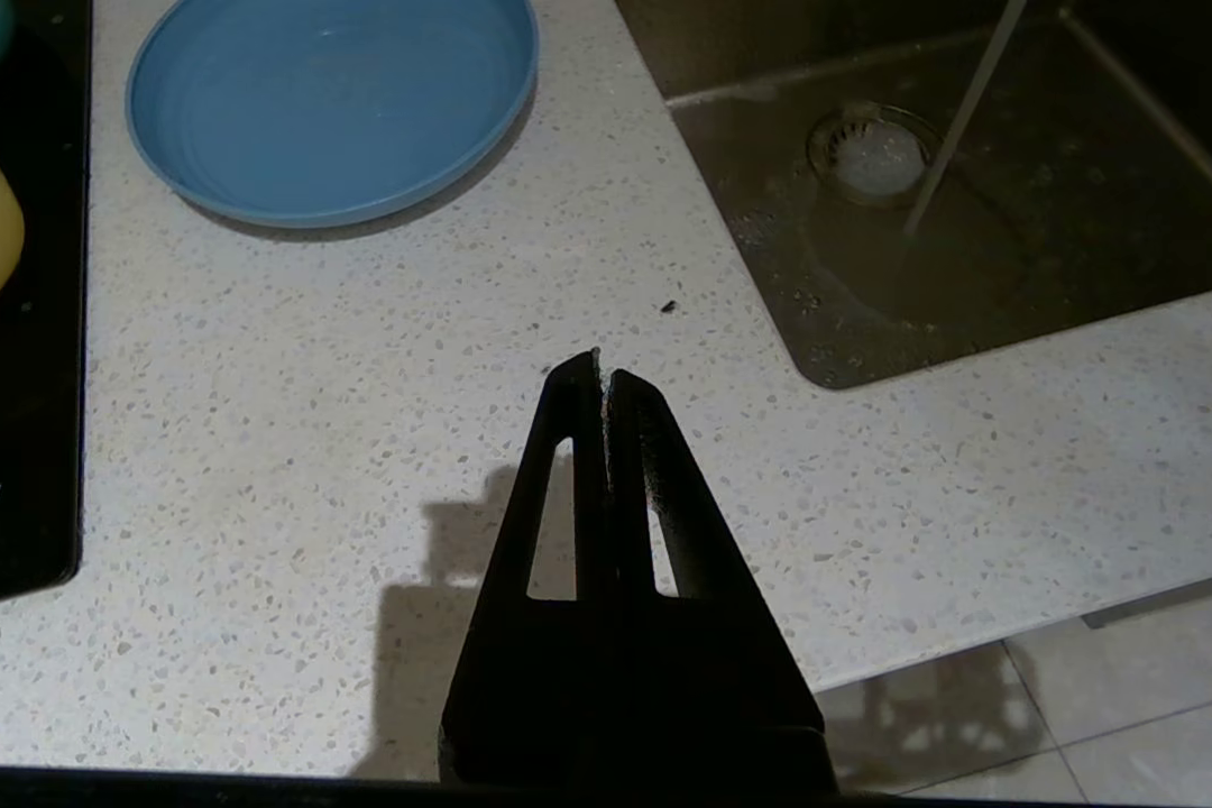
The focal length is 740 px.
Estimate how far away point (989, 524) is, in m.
0.263
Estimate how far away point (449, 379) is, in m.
0.302
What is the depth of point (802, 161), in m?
0.652
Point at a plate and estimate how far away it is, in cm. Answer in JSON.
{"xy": [333, 102], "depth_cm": 37.4}
